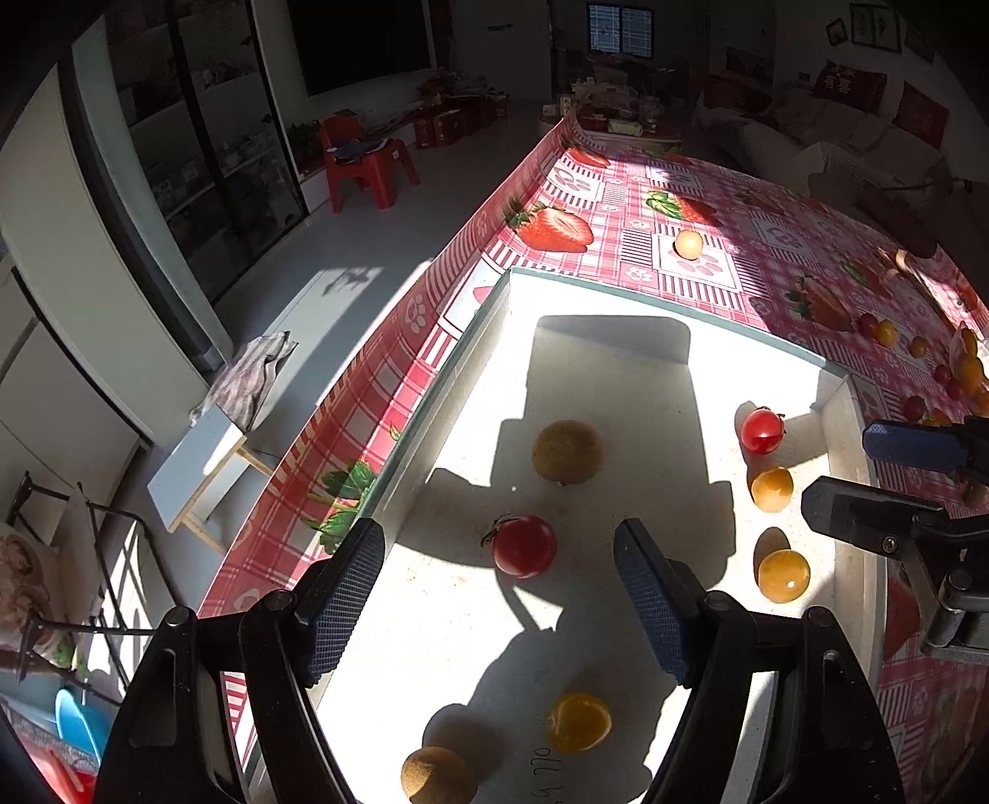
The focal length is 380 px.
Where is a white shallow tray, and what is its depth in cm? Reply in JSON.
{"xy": [495, 310], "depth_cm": 18.5}
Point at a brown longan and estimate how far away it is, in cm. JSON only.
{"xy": [566, 452], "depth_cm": 14.0}
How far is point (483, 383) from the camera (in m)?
0.188
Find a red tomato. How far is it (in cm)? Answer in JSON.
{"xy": [524, 546], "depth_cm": 12.2}
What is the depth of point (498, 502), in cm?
15.1
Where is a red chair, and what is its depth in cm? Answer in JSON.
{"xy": [365, 158], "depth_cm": 144.1}
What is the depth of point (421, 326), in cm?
18.2
